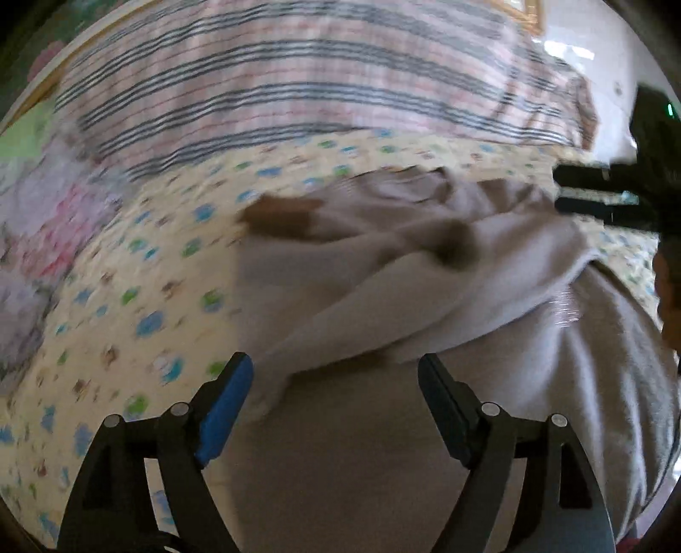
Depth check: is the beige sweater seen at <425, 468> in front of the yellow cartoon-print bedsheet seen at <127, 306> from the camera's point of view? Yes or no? Yes.
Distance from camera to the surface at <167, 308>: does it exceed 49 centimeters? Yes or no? No.
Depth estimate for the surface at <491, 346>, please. 17 centimeters.
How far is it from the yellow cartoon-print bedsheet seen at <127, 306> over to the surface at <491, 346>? 36 centimeters.
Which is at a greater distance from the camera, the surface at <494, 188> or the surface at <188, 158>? The surface at <188, 158>.
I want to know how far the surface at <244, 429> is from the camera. 15 centimeters.
